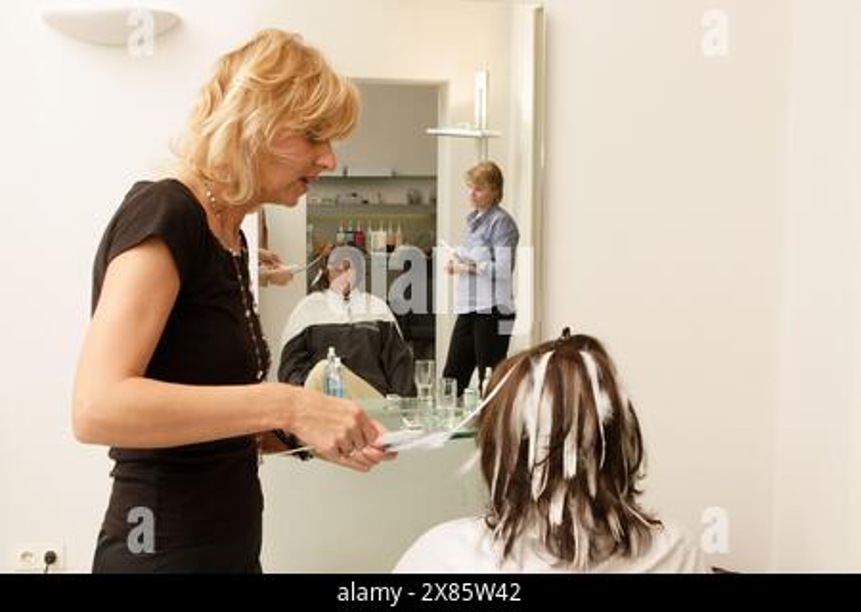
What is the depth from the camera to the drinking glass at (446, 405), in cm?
229.9
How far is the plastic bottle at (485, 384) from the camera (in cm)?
233.2
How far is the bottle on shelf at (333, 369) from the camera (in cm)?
224.0
